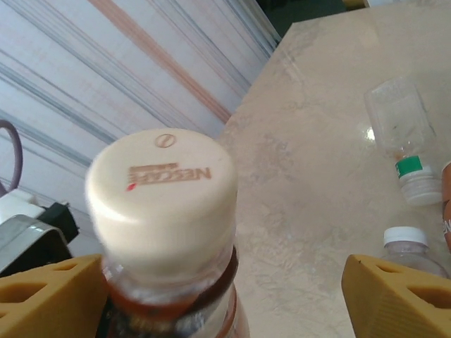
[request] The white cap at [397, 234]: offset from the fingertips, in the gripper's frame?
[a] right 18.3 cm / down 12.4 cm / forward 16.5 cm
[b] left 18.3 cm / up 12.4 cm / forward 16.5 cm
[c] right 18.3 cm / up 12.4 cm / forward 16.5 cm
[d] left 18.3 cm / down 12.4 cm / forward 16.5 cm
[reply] a
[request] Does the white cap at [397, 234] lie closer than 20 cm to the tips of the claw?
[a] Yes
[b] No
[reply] b
